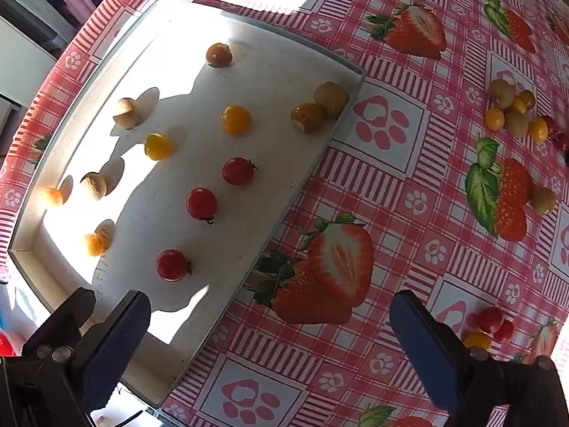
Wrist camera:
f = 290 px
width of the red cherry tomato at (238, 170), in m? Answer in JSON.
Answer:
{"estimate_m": 0.022}
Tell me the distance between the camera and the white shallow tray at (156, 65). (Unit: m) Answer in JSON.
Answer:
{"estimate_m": 0.227}
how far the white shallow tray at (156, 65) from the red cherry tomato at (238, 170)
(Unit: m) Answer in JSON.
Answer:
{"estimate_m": 0.142}
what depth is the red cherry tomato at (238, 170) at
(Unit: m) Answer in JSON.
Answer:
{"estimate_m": 0.192}
